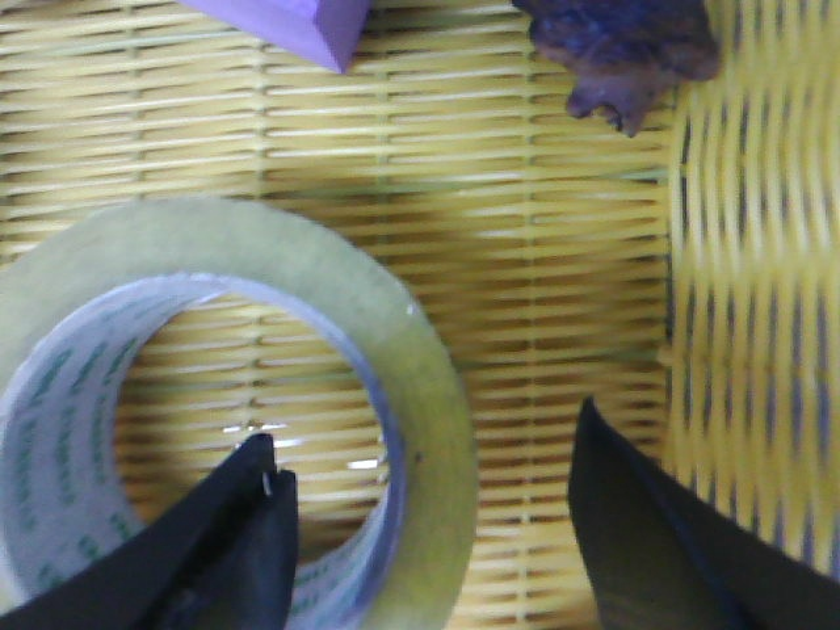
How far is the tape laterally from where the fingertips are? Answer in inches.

2.6 inches to the left

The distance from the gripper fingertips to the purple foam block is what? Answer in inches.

3.4 inches

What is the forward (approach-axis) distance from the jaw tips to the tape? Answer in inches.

0.7 inches

